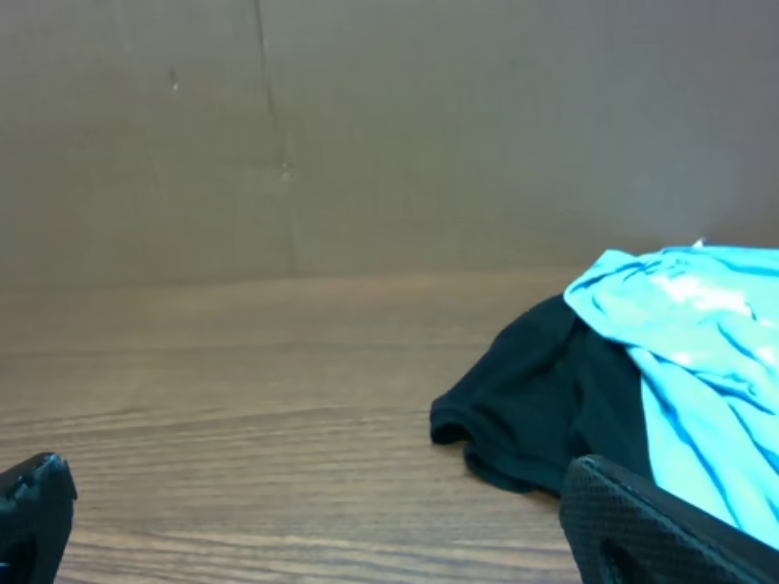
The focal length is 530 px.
- the black garment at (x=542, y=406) depth along approach from the jaw tips: 22.0 centimeters
